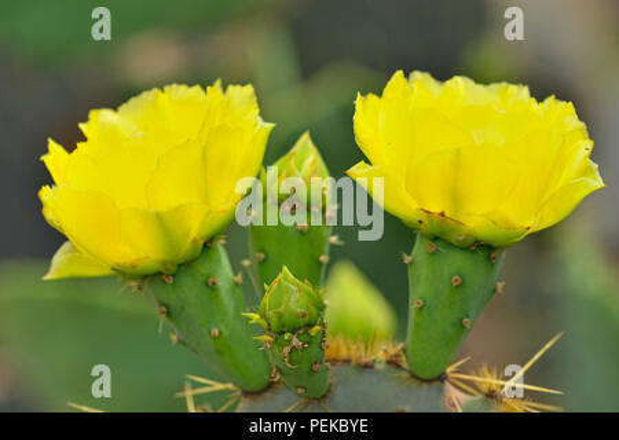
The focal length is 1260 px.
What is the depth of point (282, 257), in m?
0.40
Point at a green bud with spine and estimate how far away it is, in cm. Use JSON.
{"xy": [299, 224], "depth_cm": 40.1}
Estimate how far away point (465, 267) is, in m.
0.38
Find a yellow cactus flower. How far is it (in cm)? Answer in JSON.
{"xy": [473, 157], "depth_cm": 35.6}
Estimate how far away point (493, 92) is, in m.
0.38
